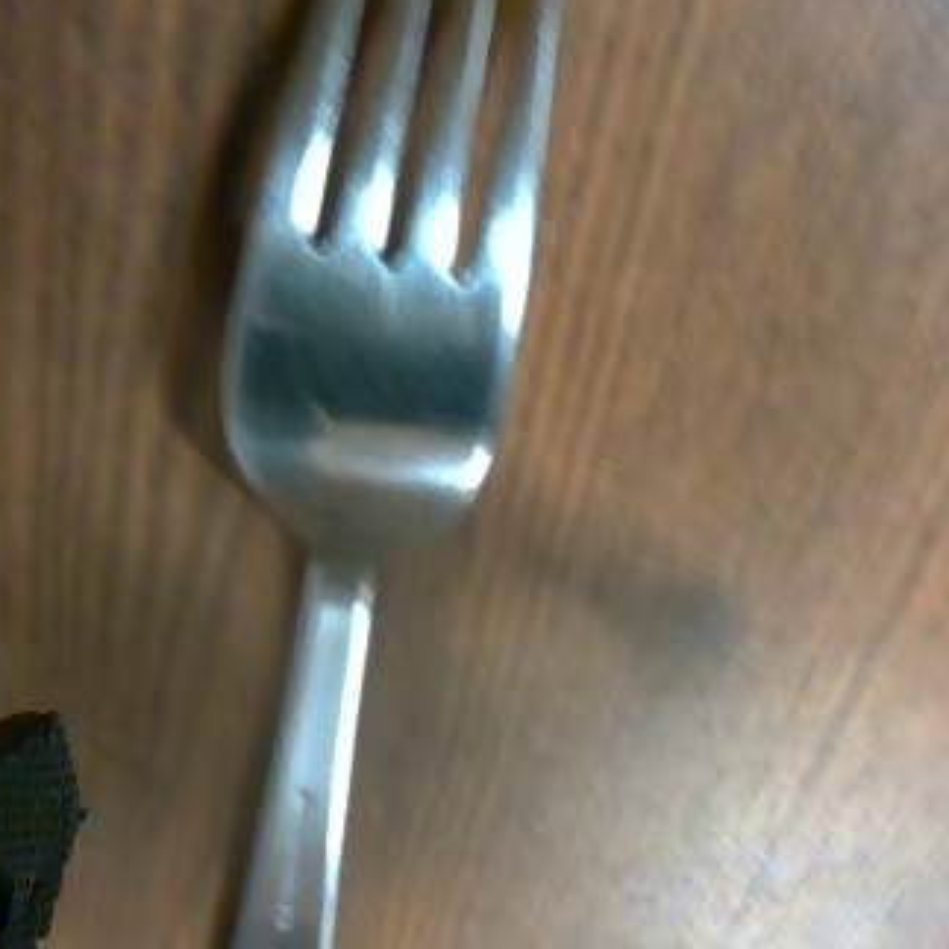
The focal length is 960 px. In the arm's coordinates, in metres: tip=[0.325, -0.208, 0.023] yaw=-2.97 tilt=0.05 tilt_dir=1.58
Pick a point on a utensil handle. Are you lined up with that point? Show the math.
Utensil handle: at (289, 900)
Spot straight below the gripper: (522, 577)
Offset right in the picture ≈ -0.037 m
Offset up in the picture ≈ -0.067 m
Picture right, in the arm's axes = (cos(yaw), sin(yaw)) = (cos(-2.97), sin(-2.97)) = (-0.985, -0.171)
Picture up, in the arm's axes = (-sin(yaw), cos(yaw)) = (0.171, -0.985)
Move = offset right × picture right + offset up × picture up = -0.037 × (-0.985, -0.171) + (-0.067) × (0.171, -0.985) = (0.025, 0.072) m
New position = tip + move = (0.325, -0.208) + (0.025, 0.072) = (0.350, -0.136) m
Distance to move = √(0.025² + 0.072²) = 0.076 m
Lined up (within 0.02 m)? 0.076 ≥ 0.02, so no
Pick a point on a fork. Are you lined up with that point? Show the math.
Fork: at (374, 327)
Spot straight below the gripper: (522, 577)
Offset right in the picture ≈ -0.015 m
Offset up in the picture ≈ 0.039 m
Picture right, in the arm's axes = (cos(yaw), sin(yaw)) = (cos(-2.97), sin(-2.97)) = (-0.985, -0.171)
Picture up, in the arm's axes = (-sin(yaw), cos(yaw)) = (0.171, -0.985)
Move = offset right × picture right + offset up × picture up = -0.015 × (-0.985, -0.171) + 0.039 × (0.171, -0.985) = (0.021, -0.036) m
New position = tip + move = (0.325, -0.208) + (0.021, -0.036) = (0.346, -0.244) m
Distance to move = √(0.021² + (-0.036)²) = 0.042 m
Lined up (within 0.02 m)? 0.042 ≥ 0.02, so no
